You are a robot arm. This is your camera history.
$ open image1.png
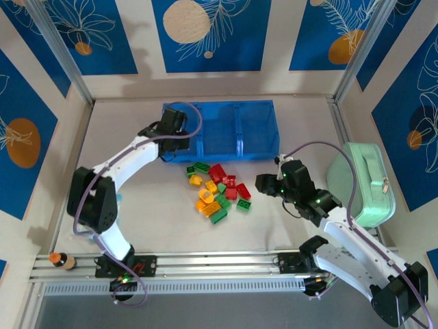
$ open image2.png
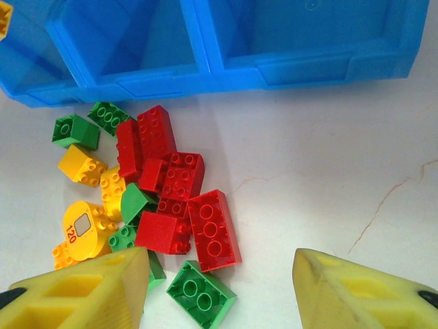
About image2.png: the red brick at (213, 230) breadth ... 0.03 meters.
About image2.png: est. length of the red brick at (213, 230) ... 0.06 meters.
